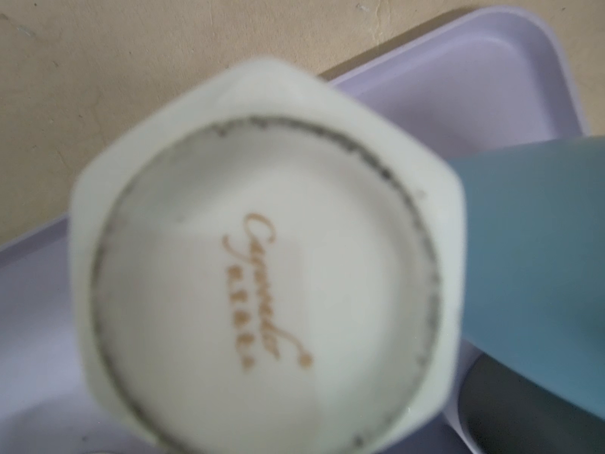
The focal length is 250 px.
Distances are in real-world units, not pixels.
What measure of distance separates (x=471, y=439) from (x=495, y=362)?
4.2cm

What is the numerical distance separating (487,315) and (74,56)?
224mm

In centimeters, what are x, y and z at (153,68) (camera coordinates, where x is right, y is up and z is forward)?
(-8.4, 8.3, 13.2)

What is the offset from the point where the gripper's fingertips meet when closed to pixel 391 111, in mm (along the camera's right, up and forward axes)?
(59, 107, 48)

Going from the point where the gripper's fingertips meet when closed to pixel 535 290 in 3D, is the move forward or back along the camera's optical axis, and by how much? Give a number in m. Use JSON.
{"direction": "back", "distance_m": 0.022}

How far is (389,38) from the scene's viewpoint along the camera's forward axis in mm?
143

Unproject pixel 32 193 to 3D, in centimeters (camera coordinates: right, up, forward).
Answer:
(-15.9, 1.8, 13.3)

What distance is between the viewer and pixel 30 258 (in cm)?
13.2

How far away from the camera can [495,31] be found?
14.0 centimetres

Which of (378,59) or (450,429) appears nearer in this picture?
(378,59)

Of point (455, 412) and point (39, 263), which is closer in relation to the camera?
point (39, 263)

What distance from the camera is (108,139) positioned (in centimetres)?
13.4

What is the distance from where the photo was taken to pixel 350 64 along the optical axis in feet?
0.466

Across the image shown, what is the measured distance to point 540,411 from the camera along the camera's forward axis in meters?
0.130

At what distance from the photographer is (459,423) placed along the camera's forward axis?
164 millimetres

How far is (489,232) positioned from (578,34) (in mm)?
148

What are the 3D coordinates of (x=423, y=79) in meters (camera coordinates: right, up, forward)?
(0.064, 0.075, 0.143)

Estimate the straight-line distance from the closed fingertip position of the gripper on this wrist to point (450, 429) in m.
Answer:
0.131

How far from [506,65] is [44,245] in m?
0.272

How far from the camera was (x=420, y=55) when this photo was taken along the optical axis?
13.9cm

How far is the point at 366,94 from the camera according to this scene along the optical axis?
0.141 metres

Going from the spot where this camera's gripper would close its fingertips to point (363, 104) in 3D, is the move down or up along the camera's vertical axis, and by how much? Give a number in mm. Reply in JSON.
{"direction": "up", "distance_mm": 111}

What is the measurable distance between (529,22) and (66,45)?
243mm

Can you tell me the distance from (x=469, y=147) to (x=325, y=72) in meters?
0.089
